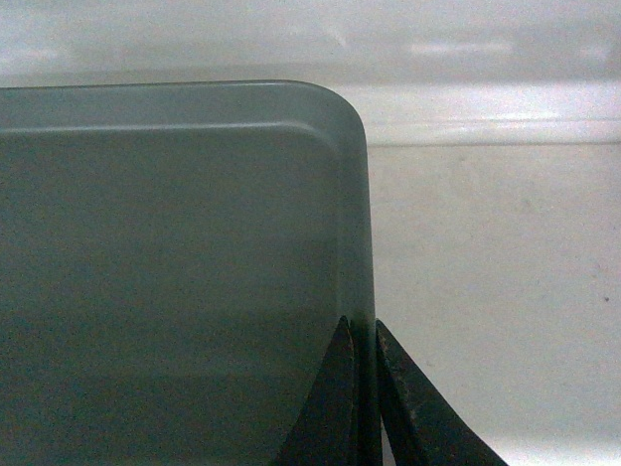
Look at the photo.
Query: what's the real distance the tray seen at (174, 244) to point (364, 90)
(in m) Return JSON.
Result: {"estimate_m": 0.201}
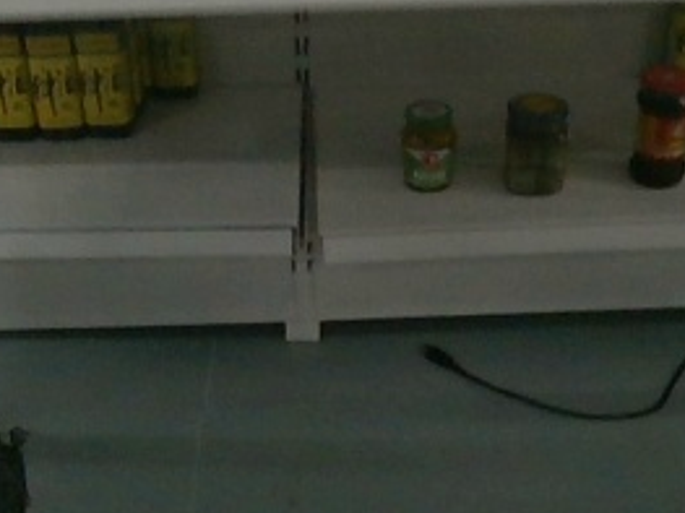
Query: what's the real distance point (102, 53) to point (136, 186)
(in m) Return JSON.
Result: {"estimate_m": 0.175}
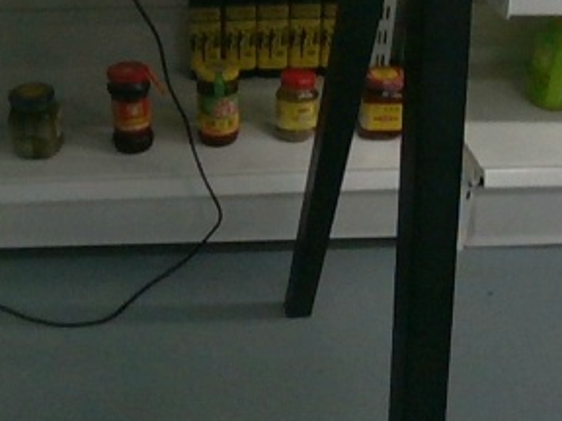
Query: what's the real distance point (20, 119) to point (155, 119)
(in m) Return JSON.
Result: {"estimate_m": 0.240}
